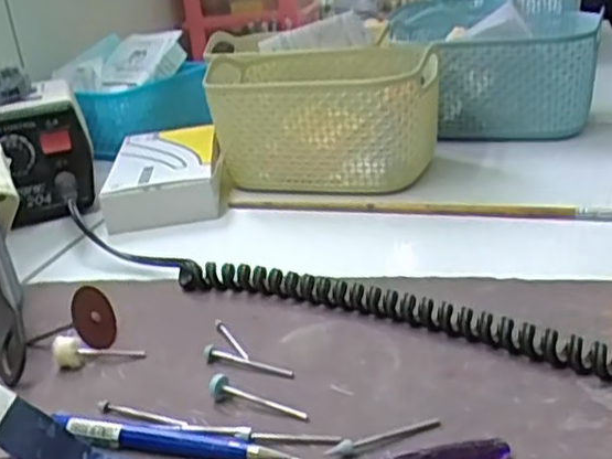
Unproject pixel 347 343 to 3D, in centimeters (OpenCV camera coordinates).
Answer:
(2.0, 5.3, 36.0)

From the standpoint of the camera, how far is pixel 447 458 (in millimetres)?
267

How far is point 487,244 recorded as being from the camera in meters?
0.499

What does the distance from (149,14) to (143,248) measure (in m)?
0.676

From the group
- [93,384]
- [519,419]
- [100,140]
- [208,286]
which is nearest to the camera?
[519,419]

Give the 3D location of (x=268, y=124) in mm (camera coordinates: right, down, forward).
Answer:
(-26, -73, 535)

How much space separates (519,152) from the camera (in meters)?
0.588

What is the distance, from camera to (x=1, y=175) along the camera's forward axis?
42.5 centimetres

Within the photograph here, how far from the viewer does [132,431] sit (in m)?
0.308

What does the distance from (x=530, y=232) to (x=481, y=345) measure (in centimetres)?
16.1

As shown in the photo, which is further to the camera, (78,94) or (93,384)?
(78,94)

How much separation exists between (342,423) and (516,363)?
0.081 meters

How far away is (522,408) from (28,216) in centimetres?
39.3

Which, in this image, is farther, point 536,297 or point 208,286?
point 208,286

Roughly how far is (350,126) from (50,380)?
9.87 inches

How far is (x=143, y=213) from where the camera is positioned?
531 mm

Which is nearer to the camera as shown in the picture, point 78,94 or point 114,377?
point 114,377

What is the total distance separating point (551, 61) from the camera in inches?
22.46

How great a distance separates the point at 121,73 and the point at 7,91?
0.198m

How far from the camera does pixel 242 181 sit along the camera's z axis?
572 mm

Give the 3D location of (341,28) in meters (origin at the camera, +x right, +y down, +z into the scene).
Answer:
(0.032, -0.181, 0.691)

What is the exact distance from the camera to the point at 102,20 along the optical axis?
1.187m

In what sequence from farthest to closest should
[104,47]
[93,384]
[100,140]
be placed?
[104,47] → [100,140] → [93,384]
